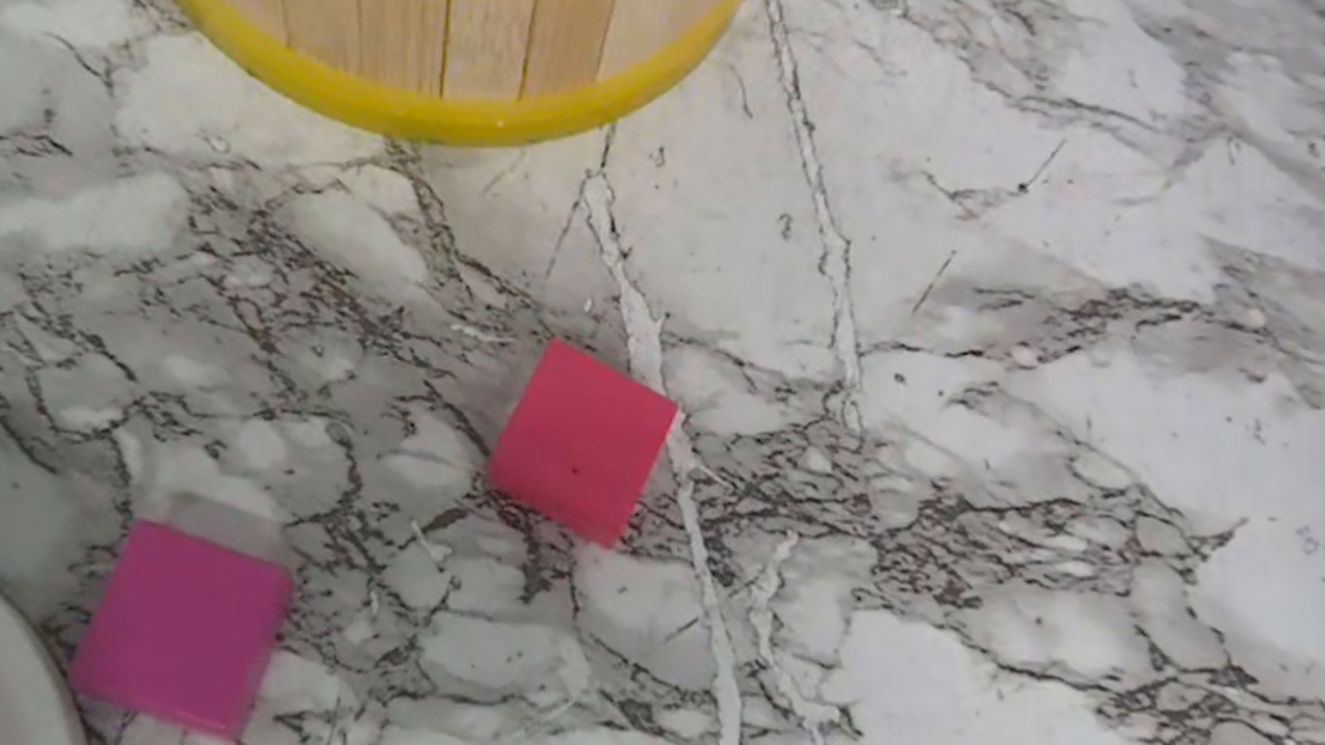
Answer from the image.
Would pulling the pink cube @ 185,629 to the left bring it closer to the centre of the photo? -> No.
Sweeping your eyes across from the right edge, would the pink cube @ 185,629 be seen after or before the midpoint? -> After.
